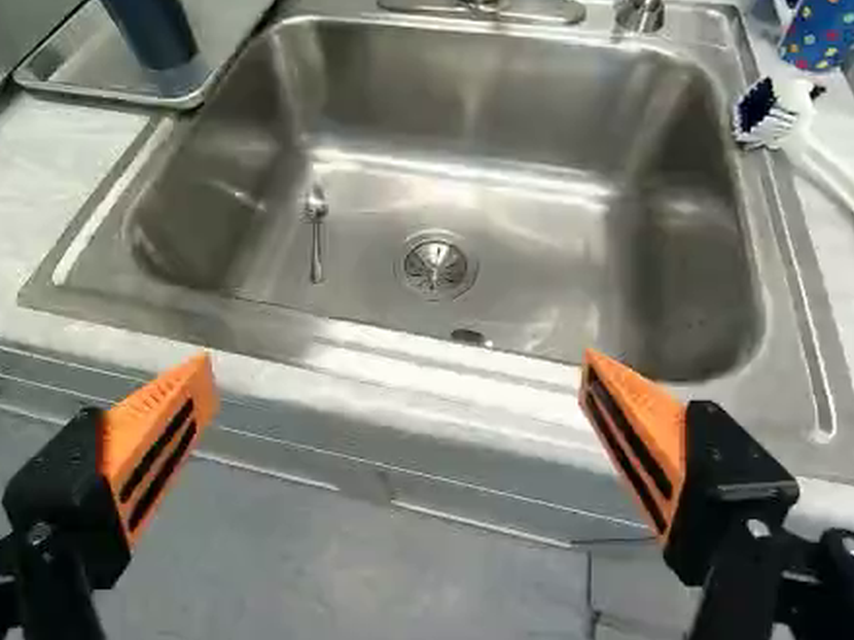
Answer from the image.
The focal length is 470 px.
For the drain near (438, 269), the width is 4 in.
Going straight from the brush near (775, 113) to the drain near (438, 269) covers 15 in.
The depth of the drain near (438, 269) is 25 in.
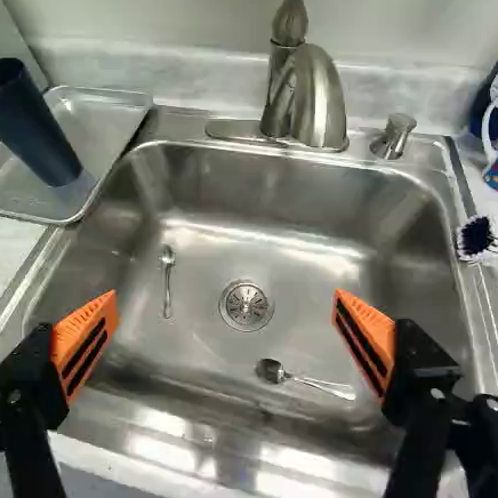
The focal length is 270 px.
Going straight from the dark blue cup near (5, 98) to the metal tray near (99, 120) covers 9 in.
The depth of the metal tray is 22 in.
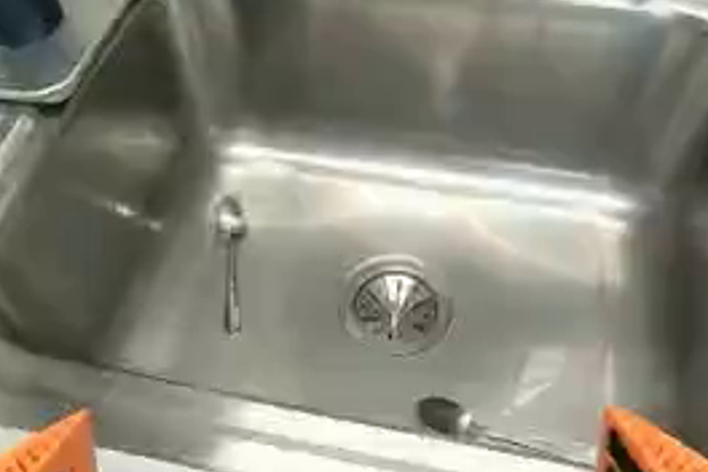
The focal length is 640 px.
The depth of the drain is 25 in.
